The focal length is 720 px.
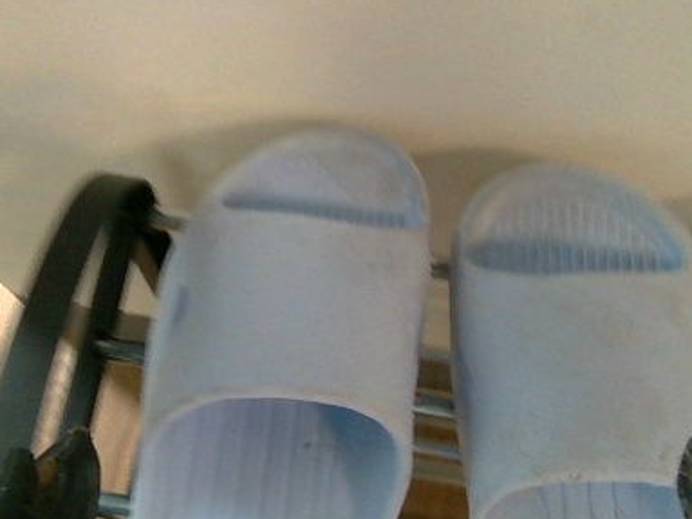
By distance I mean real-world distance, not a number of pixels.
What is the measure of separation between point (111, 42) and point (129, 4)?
2.1cm

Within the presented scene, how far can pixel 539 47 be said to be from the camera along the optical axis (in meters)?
0.220

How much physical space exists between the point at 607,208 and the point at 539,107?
0.042 meters

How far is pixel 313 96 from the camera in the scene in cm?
25.3

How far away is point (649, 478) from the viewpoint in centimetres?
19.9

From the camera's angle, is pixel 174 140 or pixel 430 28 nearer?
pixel 430 28

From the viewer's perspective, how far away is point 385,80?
24.0 centimetres

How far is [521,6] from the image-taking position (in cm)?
20.7

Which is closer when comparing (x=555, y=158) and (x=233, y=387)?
(x=233, y=387)

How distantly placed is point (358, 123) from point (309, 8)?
0.056 m

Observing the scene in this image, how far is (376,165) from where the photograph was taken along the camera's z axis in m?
0.252

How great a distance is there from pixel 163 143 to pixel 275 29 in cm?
8.5

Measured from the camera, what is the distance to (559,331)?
225 millimetres

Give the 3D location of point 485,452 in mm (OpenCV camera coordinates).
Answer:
(42, 59, 219)

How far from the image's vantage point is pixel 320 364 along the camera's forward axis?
0.207m

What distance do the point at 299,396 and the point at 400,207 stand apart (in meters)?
0.078

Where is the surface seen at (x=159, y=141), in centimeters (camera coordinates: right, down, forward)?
(-7.4, -4.7, 28.7)

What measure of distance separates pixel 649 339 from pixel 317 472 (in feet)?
0.375

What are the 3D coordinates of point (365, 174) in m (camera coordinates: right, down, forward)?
(0.007, -0.029, 0.248)

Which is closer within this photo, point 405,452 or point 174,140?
point 405,452

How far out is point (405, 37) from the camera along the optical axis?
0.727ft
